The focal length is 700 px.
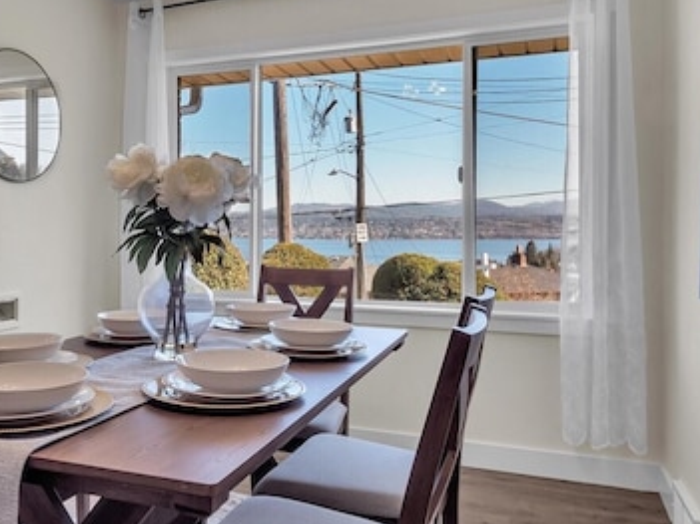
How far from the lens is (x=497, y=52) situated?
11.4ft

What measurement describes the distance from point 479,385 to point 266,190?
59.5 inches

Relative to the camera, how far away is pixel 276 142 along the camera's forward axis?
3.83 metres

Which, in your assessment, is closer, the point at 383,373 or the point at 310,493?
the point at 310,493

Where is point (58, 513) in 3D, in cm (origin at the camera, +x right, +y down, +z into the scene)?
(-57, 49, 129)

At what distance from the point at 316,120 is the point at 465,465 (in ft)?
6.23

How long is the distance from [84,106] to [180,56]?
60 cm

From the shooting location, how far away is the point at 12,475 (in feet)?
3.07

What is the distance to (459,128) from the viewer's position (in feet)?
11.6

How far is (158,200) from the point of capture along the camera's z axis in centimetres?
153

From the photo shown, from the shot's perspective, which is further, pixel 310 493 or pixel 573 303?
pixel 573 303

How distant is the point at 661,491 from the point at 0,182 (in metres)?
3.17

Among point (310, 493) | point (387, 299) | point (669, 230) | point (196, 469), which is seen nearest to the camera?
point (196, 469)

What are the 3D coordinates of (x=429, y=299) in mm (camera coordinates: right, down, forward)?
(381, 190, 3581)

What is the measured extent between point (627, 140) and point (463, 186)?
726 mm

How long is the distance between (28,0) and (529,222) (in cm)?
261

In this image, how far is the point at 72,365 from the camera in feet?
4.34

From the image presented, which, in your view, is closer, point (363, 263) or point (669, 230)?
point (669, 230)

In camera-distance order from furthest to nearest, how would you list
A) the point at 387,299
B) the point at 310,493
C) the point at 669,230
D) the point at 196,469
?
1. the point at 387,299
2. the point at 669,230
3. the point at 310,493
4. the point at 196,469

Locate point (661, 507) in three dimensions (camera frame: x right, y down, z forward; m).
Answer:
(1.23, 0.99, 3.03)

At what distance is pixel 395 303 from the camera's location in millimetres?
3584

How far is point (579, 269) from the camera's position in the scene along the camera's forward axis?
10.3ft

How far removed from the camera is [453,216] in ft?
11.6
